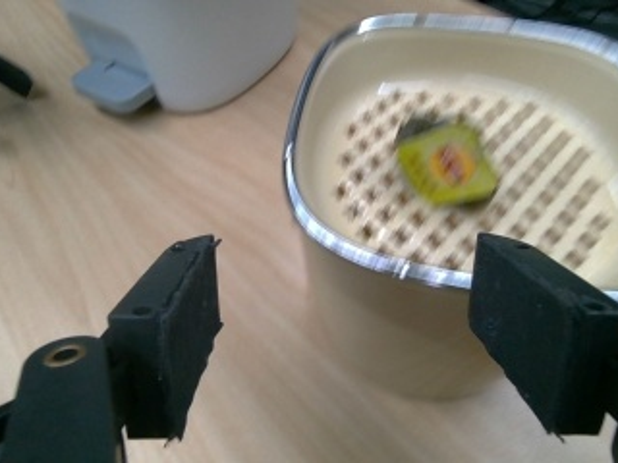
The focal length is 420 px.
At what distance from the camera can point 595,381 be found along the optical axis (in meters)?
0.07

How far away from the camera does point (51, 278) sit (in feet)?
0.88

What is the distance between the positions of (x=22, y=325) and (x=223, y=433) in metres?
0.14

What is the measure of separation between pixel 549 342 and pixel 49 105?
42.4 cm

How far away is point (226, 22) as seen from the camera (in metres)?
0.31

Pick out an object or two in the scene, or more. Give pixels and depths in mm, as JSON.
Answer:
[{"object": "yellow tag", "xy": [445, 163], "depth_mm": 157}]

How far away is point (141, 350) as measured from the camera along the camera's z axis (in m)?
0.07

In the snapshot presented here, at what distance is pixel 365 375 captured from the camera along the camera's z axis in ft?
0.72

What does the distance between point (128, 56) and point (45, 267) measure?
0.18 metres

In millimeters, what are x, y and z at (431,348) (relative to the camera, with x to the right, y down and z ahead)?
(48, 46, 163)

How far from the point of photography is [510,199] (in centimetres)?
16.6

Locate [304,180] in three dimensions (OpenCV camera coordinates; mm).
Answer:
(-2, -18, 149)

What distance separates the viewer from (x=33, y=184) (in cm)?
31.5

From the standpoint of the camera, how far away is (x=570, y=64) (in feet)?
0.61

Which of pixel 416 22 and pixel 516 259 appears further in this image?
pixel 416 22

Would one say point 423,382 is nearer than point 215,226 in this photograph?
Yes

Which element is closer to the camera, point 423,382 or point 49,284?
point 423,382

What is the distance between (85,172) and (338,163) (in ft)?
0.76
